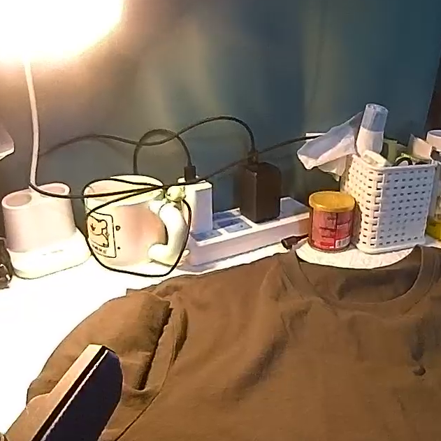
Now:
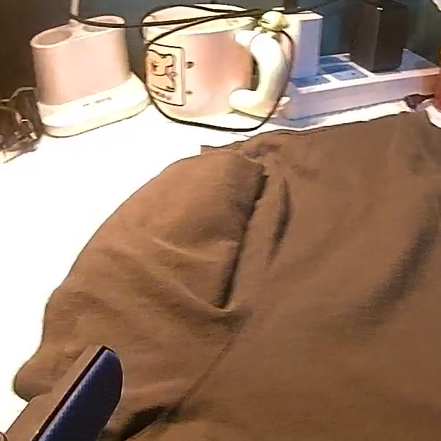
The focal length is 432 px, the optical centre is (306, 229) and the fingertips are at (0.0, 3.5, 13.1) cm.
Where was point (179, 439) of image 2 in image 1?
out of view
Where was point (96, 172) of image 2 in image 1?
[55, 306]
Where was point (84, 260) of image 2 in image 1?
[52, 362]
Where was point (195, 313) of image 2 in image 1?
[123, 392]
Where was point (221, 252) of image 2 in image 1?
[139, 358]
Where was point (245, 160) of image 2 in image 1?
[157, 299]
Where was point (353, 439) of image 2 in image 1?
out of view
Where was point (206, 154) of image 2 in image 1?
[130, 295]
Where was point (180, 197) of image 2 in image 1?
[113, 323]
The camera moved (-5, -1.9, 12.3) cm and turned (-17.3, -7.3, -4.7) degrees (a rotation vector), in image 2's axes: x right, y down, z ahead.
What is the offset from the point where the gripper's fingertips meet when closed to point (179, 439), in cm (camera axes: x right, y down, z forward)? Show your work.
In image 1: out of view, so can't triangulate
Depth: about 14.8 cm
Right of the camera: about -4.9 cm
Down from the camera: about 8.1 cm
Offset = (right, down, depth) - fingertips = (-4.9, 8.1, 14.8) - (0.0, 3.5, 13.1) = (-4.9, 4.6, 1.7) cm
Between the fingers? no
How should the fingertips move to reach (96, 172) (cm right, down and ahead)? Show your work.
In image 1: (55, 306)
Lens distortion: too large to triangulate
Depth: about 28.6 cm
Right of the camera: about -15.2 cm
Down from the camera: about -4.1 cm
Offset = (right, down, depth) - fingertips = (-15.2, -4.1, 28.6) - (0.0, 3.5, 13.1) = (-15.2, -7.6, 15.5) cm
Between the fingers? no
